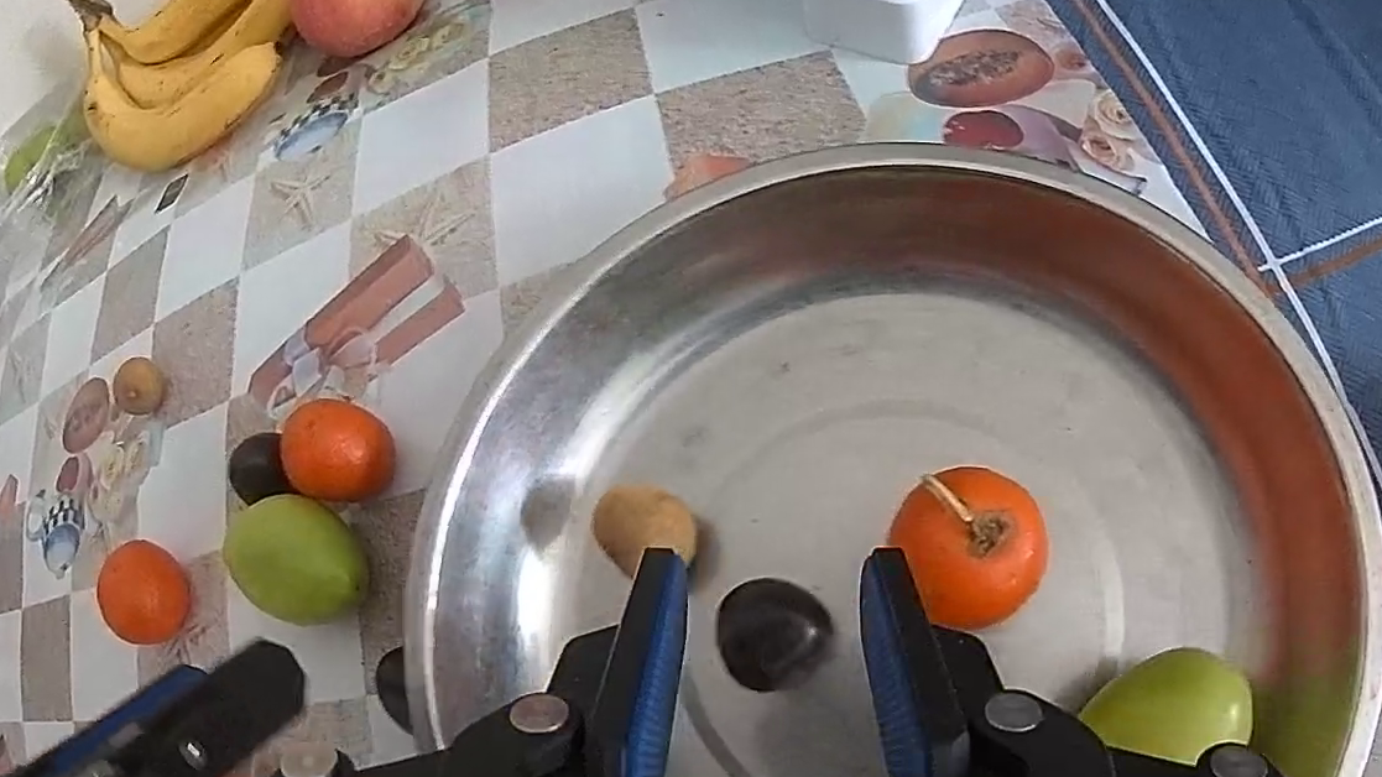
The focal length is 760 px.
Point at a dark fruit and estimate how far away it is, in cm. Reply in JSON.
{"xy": [771, 631], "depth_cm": 16.4}
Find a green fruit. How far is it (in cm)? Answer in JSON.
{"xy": [1173, 705], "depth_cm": 12.6}
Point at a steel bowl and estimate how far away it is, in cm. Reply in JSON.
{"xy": [1204, 319], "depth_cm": 16.8}
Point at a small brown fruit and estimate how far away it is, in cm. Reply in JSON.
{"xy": [639, 523], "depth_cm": 18.2}
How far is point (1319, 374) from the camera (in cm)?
14.7
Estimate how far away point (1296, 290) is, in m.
0.189
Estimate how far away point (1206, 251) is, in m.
0.165
